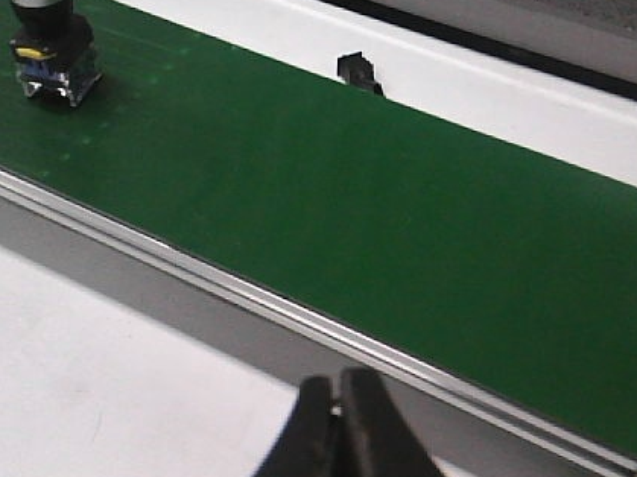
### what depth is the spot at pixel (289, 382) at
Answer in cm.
37.2 cm

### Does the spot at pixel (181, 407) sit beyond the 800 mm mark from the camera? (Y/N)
N

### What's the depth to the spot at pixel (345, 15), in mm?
589 mm

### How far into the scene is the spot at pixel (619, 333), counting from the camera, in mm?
316 mm

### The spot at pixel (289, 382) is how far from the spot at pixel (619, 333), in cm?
15.5 cm

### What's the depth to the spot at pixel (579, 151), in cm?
49.3 cm

